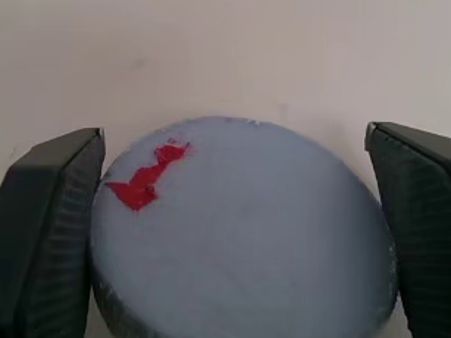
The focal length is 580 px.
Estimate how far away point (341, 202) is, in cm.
9.0
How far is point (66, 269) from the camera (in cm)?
7.1
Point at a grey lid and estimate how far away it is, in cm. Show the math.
Position in the image: (238, 274)
Opposite edges: (91, 260), (395, 260)
Span in the image = 395 - 91 = 304 px
Physical span: about 4.4 cm
Depth = focal length * physical span / span in the image = 580 * 4.4 / 304 = 8.4 cm
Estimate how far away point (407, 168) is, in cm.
8.3
